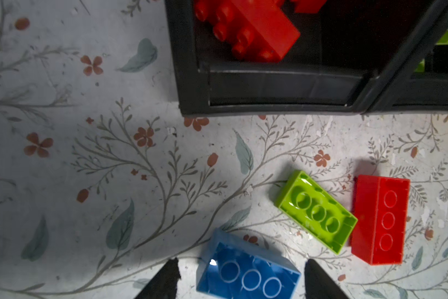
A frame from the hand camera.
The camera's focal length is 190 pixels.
Which is the closer one to the gripper tips, the red lego at (381, 194) or the green lego at (304, 202)?
[A] the green lego
[B] the red lego
A
